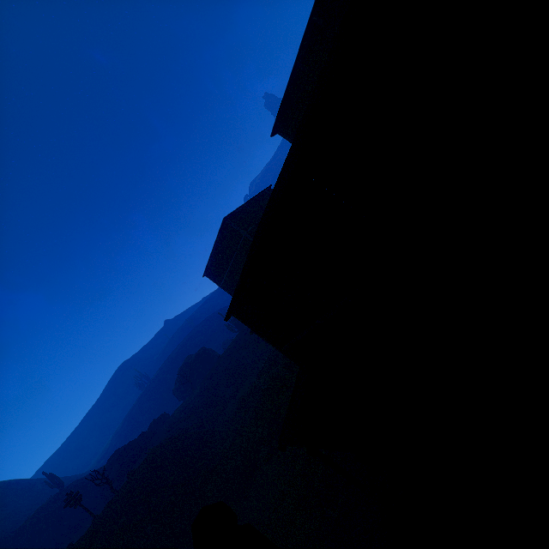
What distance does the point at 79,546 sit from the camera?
64.4 feet

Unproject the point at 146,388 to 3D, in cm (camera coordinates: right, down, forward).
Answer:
(-3501, 3103, 7494)

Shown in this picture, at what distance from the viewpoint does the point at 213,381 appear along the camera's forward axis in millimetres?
42000

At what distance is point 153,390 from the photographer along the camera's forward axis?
71938mm

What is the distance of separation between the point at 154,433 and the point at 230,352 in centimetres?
1566

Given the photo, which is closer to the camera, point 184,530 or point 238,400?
point 184,530

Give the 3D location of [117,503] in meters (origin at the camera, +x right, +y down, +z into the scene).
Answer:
(-12.67, 18.40, 22.09)

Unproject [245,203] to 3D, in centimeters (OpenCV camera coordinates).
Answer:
(-262, -646, 2505)

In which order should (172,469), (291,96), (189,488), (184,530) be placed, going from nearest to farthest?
(291,96)
(184,530)
(189,488)
(172,469)

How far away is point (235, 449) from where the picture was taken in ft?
67.1

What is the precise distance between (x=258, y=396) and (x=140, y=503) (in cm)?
1130

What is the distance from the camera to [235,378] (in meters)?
39.9

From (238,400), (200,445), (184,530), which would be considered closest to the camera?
(184,530)

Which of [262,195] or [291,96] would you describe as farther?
[262,195]

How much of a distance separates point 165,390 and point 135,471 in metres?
47.8

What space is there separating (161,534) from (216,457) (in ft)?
19.6

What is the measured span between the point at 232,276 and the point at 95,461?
276ft

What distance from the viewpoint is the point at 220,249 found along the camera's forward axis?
2525 centimetres

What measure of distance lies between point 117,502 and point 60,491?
28.8 m

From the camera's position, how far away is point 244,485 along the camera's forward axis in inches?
713

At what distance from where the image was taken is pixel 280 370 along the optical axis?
2130 cm

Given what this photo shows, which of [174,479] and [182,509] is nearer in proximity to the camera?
[182,509]

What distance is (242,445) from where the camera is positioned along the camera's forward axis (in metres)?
19.8
